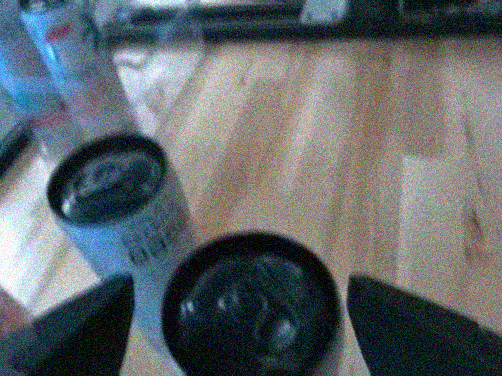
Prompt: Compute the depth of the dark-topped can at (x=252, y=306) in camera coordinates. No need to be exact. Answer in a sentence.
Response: Along the camera's viewing axis, the dark-topped can at (x=252, y=306) is 119 mm out.

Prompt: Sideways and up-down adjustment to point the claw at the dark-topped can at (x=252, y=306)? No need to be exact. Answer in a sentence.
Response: The lateral and vertical move bringing the gripper in line with the dark-topped can at (x=252, y=306) is 2 mm to the right and 8 mm down.

